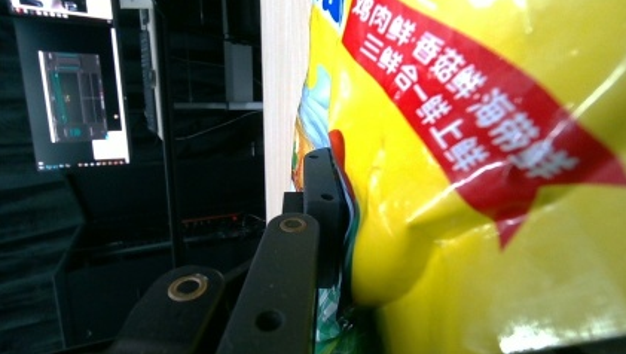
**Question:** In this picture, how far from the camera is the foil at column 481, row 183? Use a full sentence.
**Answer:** Seen from the camera, the foil at column 481, row 183 lies at a depth of 0.05 metres.

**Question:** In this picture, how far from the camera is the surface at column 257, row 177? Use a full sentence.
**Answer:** Seen from the camera, the surface at column 257, row 177 lies at a depth of 2.03 metres.

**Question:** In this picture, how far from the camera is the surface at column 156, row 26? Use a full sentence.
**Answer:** Seen from the camera, the surface at column 156, row 26 lies at a depth of 1.08 metres.

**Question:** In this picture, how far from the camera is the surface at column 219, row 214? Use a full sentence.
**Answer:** Seen from the camera, the surface at column 219, row 214 lies at a depth of 2.06 metres.

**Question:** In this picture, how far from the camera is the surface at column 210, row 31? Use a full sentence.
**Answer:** Seen from the camera, the surface at column 210, row 31 lies at a depth of 1.18 metres.

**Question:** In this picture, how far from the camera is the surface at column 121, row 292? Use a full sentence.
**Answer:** Seen from the camera, the surface at column 121, row 292 lies at a depth of 1.59 metres.

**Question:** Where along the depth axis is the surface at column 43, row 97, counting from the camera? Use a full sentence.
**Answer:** In this image, the depth of the surface at column 43, row 97 is roughly 1.38 metres.

